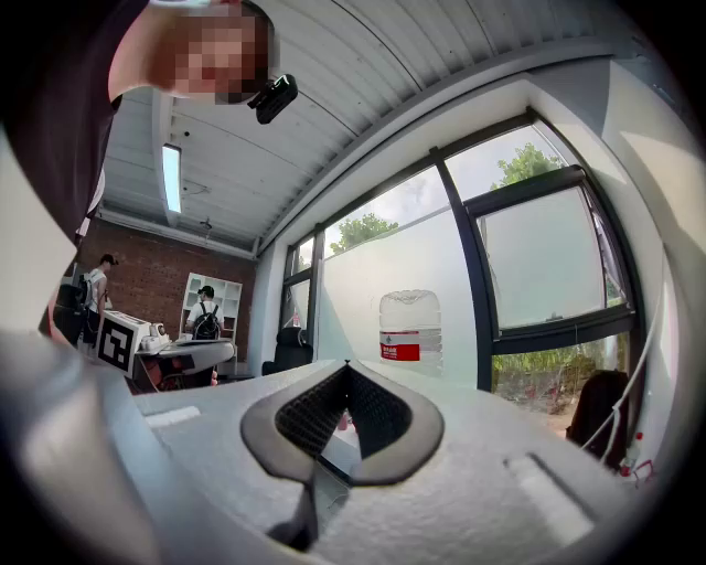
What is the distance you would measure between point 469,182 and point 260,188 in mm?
2306

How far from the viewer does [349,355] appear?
1.481 meters

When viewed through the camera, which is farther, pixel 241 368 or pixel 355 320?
pixel 241 368

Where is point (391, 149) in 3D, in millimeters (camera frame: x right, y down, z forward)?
(335, -1087, 1170)

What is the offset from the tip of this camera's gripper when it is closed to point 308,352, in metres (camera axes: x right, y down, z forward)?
(-0.332, 0.530, 1.137)

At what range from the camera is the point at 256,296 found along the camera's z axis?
9.719ft

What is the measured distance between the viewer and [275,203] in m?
2.208

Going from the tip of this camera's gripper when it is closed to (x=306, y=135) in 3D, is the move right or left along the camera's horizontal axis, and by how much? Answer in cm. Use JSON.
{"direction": "left", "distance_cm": 42.3}

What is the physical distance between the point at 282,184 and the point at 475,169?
2.065 meters

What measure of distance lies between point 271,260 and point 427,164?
8.417 feet

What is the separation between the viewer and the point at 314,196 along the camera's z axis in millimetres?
1864

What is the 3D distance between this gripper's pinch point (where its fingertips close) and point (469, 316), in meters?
1.051

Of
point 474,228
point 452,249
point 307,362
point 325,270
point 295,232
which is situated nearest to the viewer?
point 474,228

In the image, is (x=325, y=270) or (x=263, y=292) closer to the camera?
(x=325, y=270)

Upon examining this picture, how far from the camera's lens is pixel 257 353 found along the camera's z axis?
2424 mm

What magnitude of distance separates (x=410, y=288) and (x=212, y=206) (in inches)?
120.90

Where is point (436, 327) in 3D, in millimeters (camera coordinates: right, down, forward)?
(301, 169, 540)

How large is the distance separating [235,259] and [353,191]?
2.839m

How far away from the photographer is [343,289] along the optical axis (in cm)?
171.5

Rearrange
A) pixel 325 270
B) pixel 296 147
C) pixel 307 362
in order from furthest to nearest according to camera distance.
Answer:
pixel 325 270, pixel 296 147, pixel 307 362

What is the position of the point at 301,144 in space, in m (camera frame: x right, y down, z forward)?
(-0.493, -1.357, 1.367)

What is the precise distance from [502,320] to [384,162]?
1495 mm

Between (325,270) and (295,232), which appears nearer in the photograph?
(325,270)

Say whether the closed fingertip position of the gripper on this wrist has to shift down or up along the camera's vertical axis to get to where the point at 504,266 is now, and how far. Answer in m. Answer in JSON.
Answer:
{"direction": "up", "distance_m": 0.127}

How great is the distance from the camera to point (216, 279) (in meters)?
2.651

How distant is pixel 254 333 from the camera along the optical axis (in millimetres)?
2713

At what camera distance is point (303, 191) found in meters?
1.936
